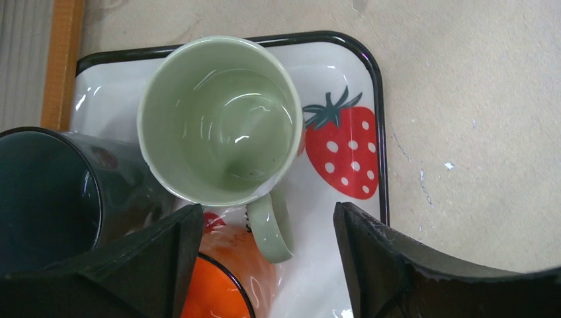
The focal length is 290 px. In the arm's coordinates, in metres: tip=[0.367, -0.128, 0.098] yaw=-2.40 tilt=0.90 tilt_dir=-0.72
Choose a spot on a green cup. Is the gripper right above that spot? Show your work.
Green cup: pixel (221, 122)
Spot straight below the gripper: (270, 209)
Gap right in the picture ≈ -0.053 m
Gap up in the picture ≈ 0.061 m
Picture right, in the arm's axes = (cos(yaw), sin(yaw)) = (cos(-2.40), sin(-2.40)) = (-0.737, -0.675)
Picture up, in the arm's axes = (-sin(yaw), cos(yaw)) = (0.675, -0.737)
Move = gap right × picture right + gap up × picture up = -0.053 × (-0.737, -0.675) + 0.061 × (0.675, -0.737) = (0.080, -0.009) m
Target = tip + move = (0.367, -0.128) + (0.080, -0.009) = (0.447, -0.137) m
Distance to move = √(0.080² + (-0.009)²) = 0.081 m
Lined up (within 0.02 m)? 0.081 ≥ 0.02, so no
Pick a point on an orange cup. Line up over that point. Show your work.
Orange cup: pixel (232, 287)
Spot straight below the gripper: (270, 209)
Gap right in the picture ≈ -0.019 m
Gap up in the picture ≈ -0.040 m
Picture right, in the arm's axes = (cos(yaw), sin(yaw)) = (cos(-2.40), sin(-2.40)) = (-0.737, -0.675)
Picture up, in the arm's axes = (-sin(yaw), cos(yaw)) = (0.675, -0.737)
Move = gap right × picture right + gap up × picture up = -0.019 × (-0.737, -0.675) + (-0.040) × (0.675, -0.737) = (-0.013, 0.042) m
Target = tip + move = (0.367, -0.128) + (-0.013, 0.042) = (0.354, -0.086) m
Distance to move = √((-0.013)² + 0.042²) = 0.044 m
Lined up already (within 0.02 m)? 0.044 ≥ 0.02, so no
